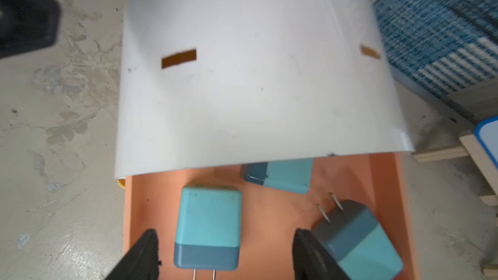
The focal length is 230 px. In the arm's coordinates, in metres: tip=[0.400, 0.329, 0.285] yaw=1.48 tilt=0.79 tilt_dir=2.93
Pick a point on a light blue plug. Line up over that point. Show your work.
Light blue plug: at (208, 219)
Spot straight below the gripper: (218, 227)
Gap right in the picture ≈ -0.005 m
Gap up in the picture ≈ 0.005 m
Picture right, in the arm's axes = (cos(yaw), sin(yaw)) = (cos(1.48), sin(1.48)) = (0.091, 0.996)
Picture up, in the arm's axes = (-sin(yaw), cos(yaw)) = (-0.996, 0.091)
Move = gap right × picture right + gap up × picture up = -0.005 × (0.091, 0.996) + 0.005 × (-0.996, 0.091) = (-0.005, -0.005) m
Goal = tip + move = (0.400, 0.329) + (-0.005, -0.005) = (0.395, 0.324) m
Length of the move = √((-0.005)² + (-0.005)²) = 0.007 m
Lined up to begin with (within 0.02 m)? 0.007 < 0.02, so yes
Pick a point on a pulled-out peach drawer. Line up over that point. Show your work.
Pulled-out peach drawer: at (273, 223)
Spot straight below the gripper: (218, 227)
Gap right in the picture ≈ 0.044 m
Gap up in the picture ≈ 0.000 m
Picture right, in the arm's axes = (cos(yaw), sin(yaw)) = (cos(1.48), sin(1.48)) = (0.091, 0.996)
Picture up, in the arm's axes = (-sin(yaw), cos(yaw)) = (-0.996, 0.091)
Move = gap right × picture right + gap up × picture up = 0.044 × (0.091, 0.996) + 0.000 × (-0.996, 0.091) = (0.004, 0.044) m
Goal = tip + move = (0.400, 0.329) + (0.004, 0.044) = (0.404, 0.373) m
Length of the move = √(0.004² + 0.044²) = 0.044 m
Lined up to begin with (within 0.02 m)? 0.044 ≥ 0.02, so no
